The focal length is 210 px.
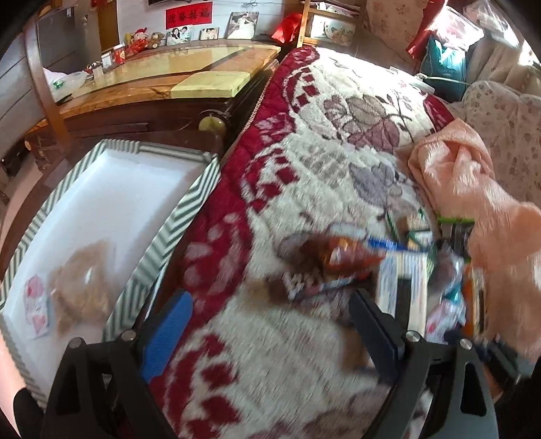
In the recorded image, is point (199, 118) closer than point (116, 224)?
No

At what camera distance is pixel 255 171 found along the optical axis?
275mm

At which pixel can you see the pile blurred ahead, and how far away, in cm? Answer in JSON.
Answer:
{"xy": [405, 271], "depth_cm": 15.6}

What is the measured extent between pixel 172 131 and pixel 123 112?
14.57 inches

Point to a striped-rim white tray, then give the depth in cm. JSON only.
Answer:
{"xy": [189, 208], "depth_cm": 19.1}

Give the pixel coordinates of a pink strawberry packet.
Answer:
(37, 306)

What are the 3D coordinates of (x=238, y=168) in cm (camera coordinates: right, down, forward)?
(-4.3, -7.1, 28.3)

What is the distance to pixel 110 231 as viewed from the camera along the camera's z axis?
191 millimetres

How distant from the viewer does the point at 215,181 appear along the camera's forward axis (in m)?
0.227

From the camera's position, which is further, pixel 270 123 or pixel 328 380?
pixel 270 123

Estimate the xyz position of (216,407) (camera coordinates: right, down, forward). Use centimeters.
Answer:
(-4.4, 15.1, 11.8)

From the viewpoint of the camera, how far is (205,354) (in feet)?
0.481

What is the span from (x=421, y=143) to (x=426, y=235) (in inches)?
9.65

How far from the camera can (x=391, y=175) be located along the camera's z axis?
31.5cm

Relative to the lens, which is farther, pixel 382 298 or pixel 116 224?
pixel 116 224

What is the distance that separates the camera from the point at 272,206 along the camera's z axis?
239 mm

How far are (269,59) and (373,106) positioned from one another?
558 mm

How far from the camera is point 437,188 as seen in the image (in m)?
0.285

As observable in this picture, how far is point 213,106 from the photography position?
467mm

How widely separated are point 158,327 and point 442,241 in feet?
1.125
